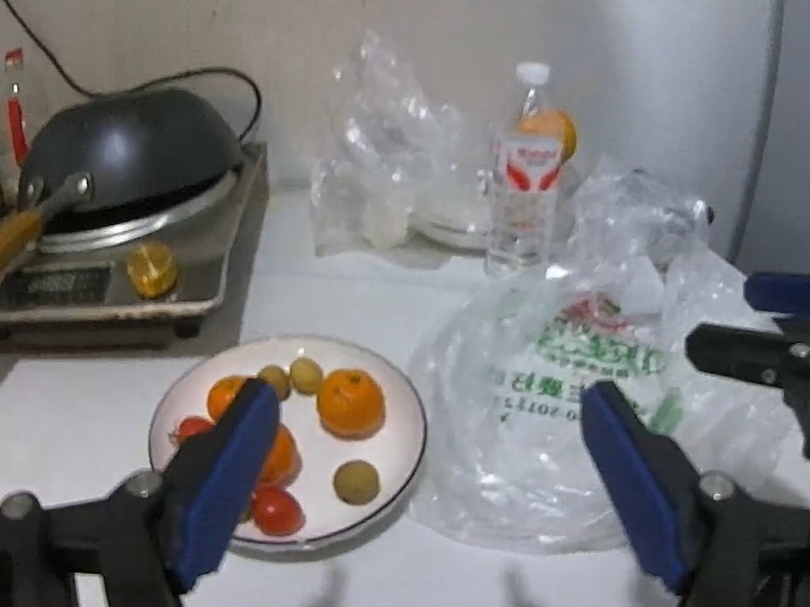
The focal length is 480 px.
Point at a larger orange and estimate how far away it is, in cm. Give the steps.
Position in the image: (348, 399)
Opposite edges: (350, 369), (350, 439)
Size in pixels = 439 - 369 = 70 px
True size ≈ 4.5 cm
Depth = focal length * true size / size in pixels = 480 * 4.5 / 70 = 30.9 cm
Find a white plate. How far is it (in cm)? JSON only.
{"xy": [397, 449], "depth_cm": 28.6}
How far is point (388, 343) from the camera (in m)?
0.408
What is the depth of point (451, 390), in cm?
30.0
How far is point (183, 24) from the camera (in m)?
0.601
